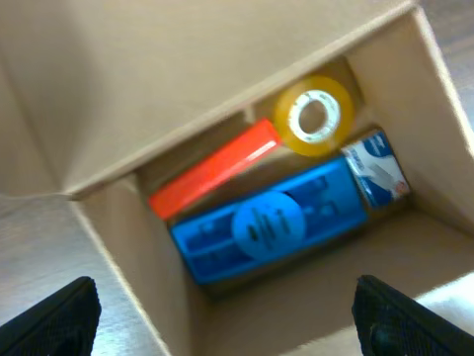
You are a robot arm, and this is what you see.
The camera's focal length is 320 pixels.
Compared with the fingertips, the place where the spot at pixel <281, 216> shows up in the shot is higher.
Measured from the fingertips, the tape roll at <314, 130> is 17 cm away.
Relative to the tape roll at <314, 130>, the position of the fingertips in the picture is lower.
